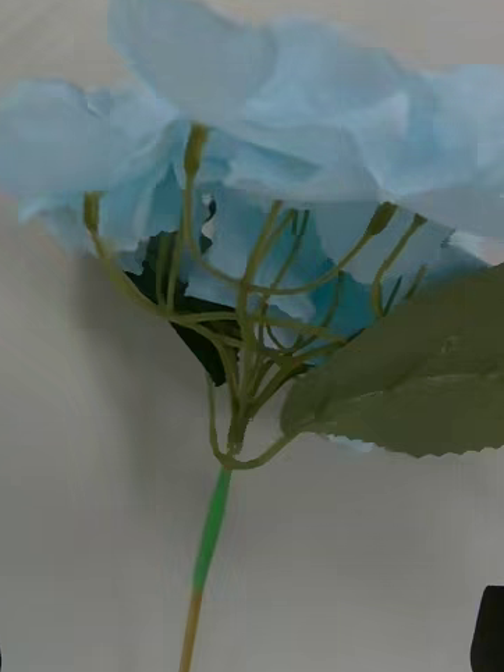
whats closer to the camera point (301, 487) or point (359, 4)
Point (301, 487)
whats closer to the camera point (359, 608) or point (59, 4)
Point (359, 608)
How far is point (216, 572) from where the picture was taken? A rough figure will do.
Around 198 millimetres
